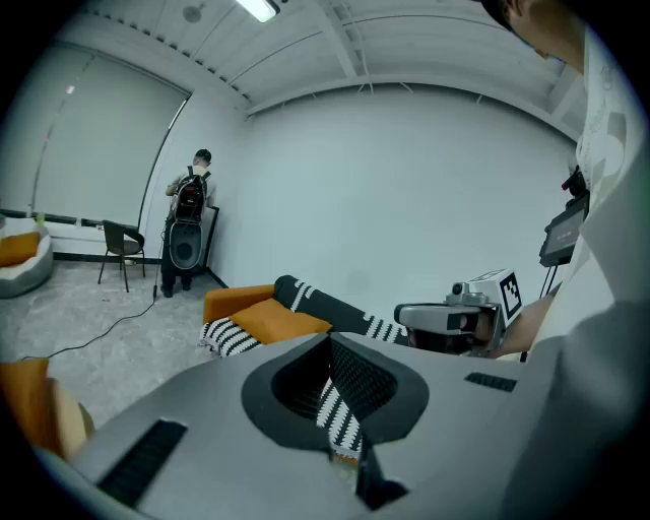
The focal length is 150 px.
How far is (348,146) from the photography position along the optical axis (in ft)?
3.769

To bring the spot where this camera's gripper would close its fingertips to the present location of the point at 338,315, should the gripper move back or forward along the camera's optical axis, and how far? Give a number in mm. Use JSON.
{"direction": "forward", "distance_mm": 896}

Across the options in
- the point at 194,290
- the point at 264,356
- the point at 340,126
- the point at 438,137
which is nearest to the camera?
the point at 264,356

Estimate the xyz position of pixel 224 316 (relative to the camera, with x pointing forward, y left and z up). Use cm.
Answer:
(86.6, 66.9, -37.1)

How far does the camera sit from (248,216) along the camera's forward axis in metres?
1.540

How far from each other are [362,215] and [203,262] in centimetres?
213.8

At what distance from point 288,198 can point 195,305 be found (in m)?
1.451

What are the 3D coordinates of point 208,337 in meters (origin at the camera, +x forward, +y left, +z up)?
(0.726, 0.707, -0.466)

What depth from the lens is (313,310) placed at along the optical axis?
105.7cm

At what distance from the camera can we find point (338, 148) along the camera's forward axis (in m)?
1.183

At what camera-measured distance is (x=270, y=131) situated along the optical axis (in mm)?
1569

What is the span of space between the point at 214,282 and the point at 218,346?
1353 millimetres

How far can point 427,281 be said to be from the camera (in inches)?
34.47

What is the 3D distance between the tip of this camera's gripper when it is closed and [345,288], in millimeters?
986

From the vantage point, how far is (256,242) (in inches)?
57.20

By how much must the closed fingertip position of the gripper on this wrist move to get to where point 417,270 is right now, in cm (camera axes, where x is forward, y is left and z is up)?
(79.4, -57.7, -1.6)

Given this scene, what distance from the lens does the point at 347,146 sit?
3.780 feet

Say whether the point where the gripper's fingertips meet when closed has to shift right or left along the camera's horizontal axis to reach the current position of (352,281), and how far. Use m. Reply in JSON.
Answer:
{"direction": "right", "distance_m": 0.173}

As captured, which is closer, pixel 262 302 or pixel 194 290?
pixel 262 302

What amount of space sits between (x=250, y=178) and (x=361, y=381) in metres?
2.077

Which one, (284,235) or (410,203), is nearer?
(410,203)

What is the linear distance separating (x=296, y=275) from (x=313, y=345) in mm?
1188

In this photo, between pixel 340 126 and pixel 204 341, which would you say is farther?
pixel 340 126

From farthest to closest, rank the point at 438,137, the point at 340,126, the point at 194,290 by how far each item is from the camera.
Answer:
the point at 194,290 → the point at 340,126 → the point at 438,137

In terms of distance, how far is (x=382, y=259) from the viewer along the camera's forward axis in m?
0.996

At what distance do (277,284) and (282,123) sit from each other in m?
1.940

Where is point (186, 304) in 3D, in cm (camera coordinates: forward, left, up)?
(122.4, 145.1, -45.8)
